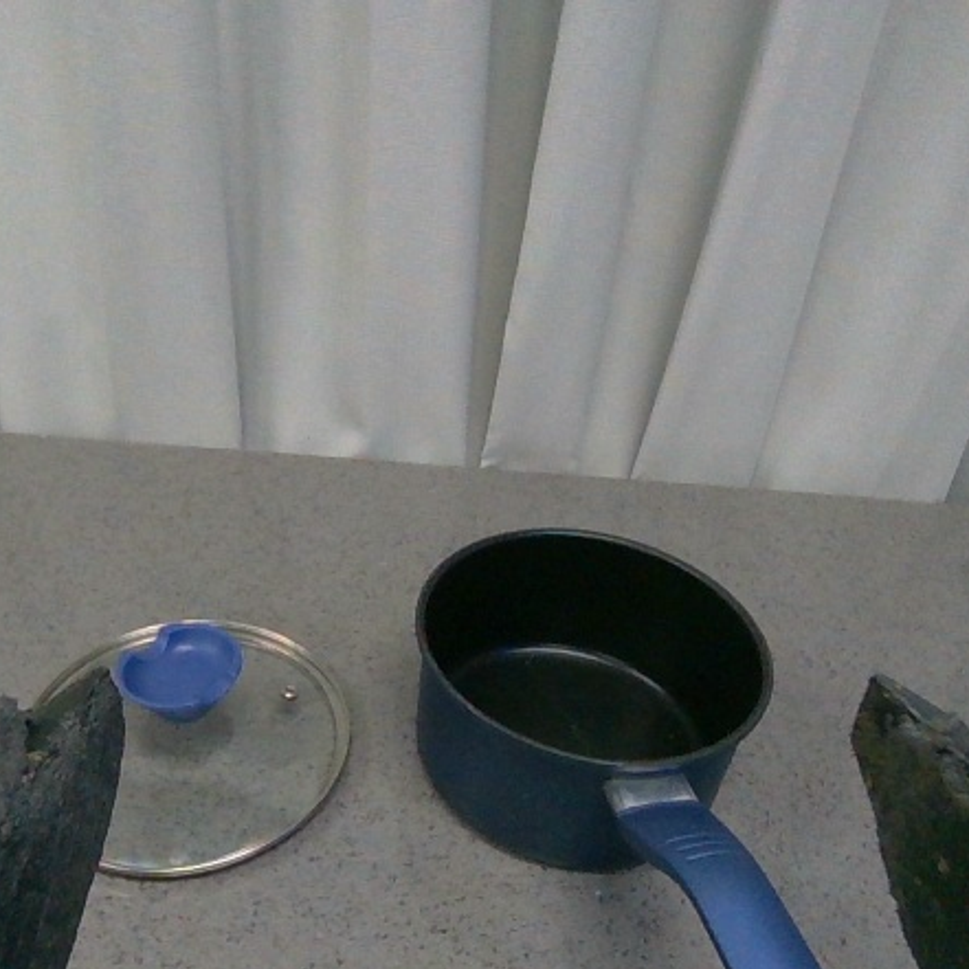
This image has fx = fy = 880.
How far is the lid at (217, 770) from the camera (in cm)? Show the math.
Actual size ≈ 12.5 cm
Endpoints: (168, 624), (247, 857)
Apparent size = √((247 - 168)² + (857 - 624)²) = 246 px
Depth = focal length × actual size / apparent size = 880 × 12.5 / 246 = 44.7 cm
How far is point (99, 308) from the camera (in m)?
0.664
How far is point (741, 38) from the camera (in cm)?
54.9
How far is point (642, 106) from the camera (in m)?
0.565
